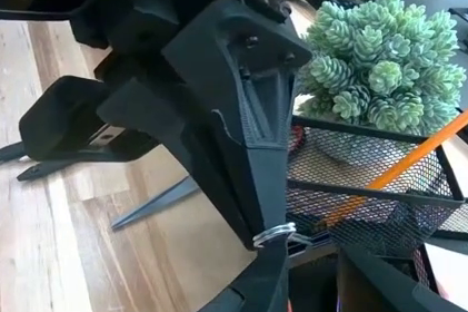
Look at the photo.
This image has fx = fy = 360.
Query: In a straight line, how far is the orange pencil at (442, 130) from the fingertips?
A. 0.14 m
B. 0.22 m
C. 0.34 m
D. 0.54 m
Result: A
